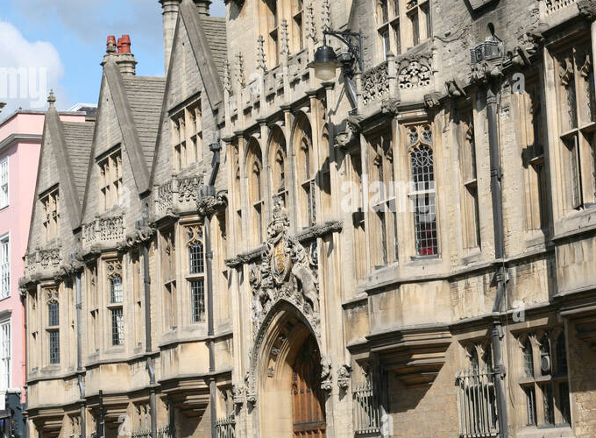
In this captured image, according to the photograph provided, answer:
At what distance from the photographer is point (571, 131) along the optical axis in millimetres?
22112

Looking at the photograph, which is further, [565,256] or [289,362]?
[289,362]

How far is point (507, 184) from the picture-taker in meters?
24.6

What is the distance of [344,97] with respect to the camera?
30212mm

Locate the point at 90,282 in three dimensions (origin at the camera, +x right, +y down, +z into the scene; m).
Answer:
(-6.80, 2.09, 46.17)

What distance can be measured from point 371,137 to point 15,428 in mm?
28997

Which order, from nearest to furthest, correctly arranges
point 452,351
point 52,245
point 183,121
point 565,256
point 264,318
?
point 565,256, point 452,351, point 264,318, point 183,121, point 52,245

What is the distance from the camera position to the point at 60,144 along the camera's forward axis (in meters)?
50.1

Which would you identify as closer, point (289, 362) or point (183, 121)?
point (289, 362)

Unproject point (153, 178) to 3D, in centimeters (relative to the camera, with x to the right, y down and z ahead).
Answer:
(-430, -122, 4189)

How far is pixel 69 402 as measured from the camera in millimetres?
47327

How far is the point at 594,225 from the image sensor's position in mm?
20893

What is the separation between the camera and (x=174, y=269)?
130 ft

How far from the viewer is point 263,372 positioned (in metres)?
33.9

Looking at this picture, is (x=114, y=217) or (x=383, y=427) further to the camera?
(x=114, y=217)

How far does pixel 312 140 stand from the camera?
31.8m

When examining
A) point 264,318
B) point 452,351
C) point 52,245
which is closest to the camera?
point 452,351

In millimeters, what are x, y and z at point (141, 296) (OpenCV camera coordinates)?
(-4768, 2372, 42776)

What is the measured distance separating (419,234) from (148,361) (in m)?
16.0

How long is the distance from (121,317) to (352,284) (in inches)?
625

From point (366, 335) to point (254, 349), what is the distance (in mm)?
6117

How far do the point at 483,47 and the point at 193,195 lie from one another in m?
15.3

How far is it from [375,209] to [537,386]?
19.5 ft
